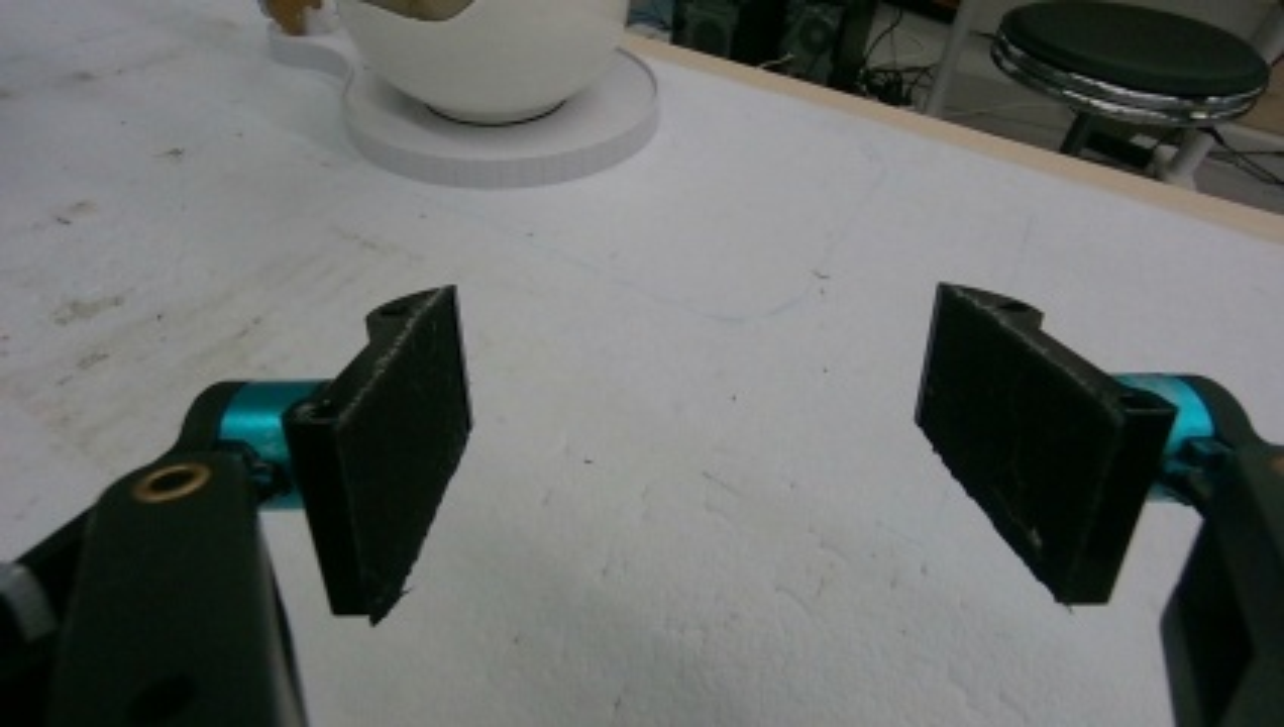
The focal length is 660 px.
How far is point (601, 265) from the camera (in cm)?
26.9
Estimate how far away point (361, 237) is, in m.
0.275
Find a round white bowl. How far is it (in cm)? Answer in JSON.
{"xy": [492, 65], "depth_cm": 28.1}
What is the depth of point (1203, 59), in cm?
82.1
